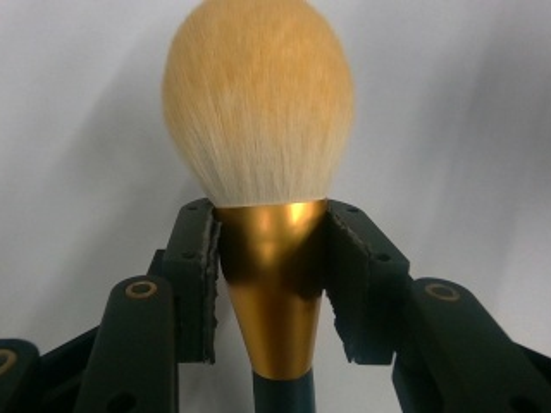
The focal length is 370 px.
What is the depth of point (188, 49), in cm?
7.3
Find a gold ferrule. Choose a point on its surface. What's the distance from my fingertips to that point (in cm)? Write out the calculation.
Where the fingertips would meet: at (270, 227), depth ≈ 11.2 cm
Gold ferrule: at (272, 234), depth ≈ 7.9 cm
Forward = object depth − fingertip depth = 7.9 − 11.2 = -3.3 cm
Right of the fingertips ≈ -0.3 cm
Down from the fingertips ≈ 0.0 cm
Total distance = √(forward² + right² + down²) = √((-3.3)² + (-0.3)² + 0.0²) = 3.3 cm
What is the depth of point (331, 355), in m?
0.141
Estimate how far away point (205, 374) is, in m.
0.128
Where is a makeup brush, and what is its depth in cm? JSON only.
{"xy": [257, 83], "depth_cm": 6.9}
